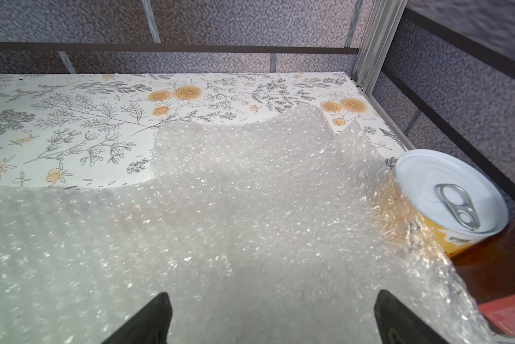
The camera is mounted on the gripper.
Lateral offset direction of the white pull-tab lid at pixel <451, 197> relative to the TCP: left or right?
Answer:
Right
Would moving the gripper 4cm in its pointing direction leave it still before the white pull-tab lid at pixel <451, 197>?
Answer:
Yes
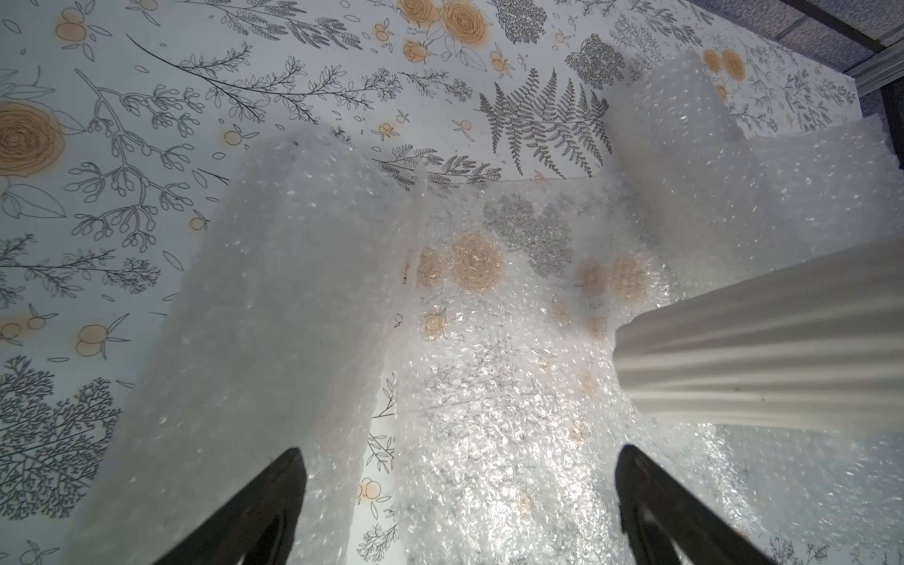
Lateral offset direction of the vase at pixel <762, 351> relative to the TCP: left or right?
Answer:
Right
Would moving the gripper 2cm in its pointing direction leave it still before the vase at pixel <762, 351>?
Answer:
Yes
